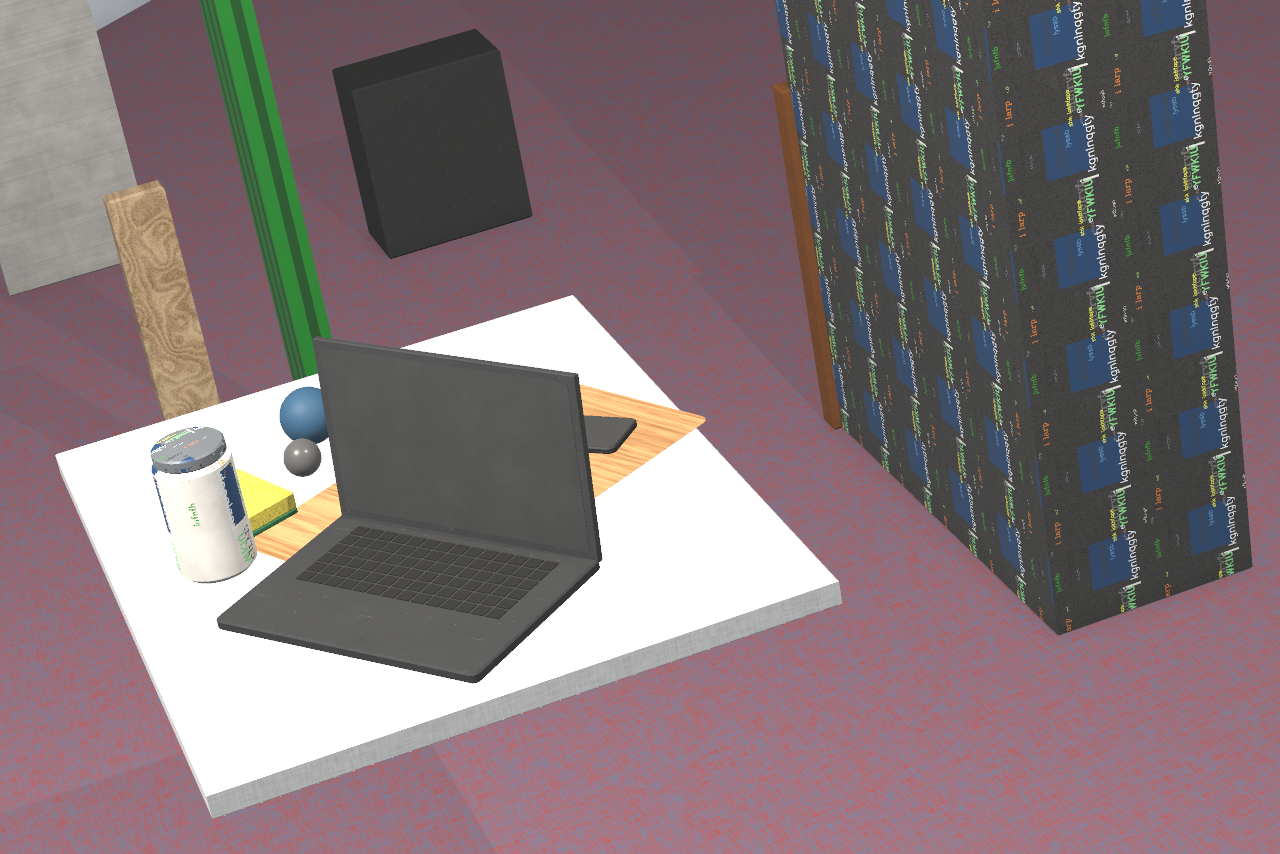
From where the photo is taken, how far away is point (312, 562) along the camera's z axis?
124.28 inches

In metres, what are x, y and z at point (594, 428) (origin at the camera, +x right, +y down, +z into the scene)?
(-0.051, 0.002, 3.329)

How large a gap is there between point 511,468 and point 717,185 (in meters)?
2.923

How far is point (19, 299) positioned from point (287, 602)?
308.5 cm

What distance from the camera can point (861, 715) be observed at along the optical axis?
4196mm

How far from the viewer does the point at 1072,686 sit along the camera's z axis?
4.173 metres

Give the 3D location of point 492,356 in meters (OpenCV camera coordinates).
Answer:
(-0.175, -0.084, 3.555)

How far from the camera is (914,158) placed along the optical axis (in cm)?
424.9

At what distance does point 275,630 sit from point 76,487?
495mm

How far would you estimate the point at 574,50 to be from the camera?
22.149ft

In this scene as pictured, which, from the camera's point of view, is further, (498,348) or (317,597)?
(498,348)

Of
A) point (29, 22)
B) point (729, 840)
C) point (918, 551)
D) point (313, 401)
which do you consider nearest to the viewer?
point (313, 401)

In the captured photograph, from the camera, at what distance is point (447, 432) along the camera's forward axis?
3106 millimetres

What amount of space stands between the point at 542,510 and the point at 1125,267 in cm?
129.8

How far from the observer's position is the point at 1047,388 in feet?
13.496

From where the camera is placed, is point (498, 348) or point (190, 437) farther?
point (498, 348)

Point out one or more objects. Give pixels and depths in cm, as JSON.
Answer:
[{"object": "jar", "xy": [203, 505], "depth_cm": 312.9}, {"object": "laptop", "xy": [437, 513], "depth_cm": 316.0}]

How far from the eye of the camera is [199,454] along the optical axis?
3115 millimetres
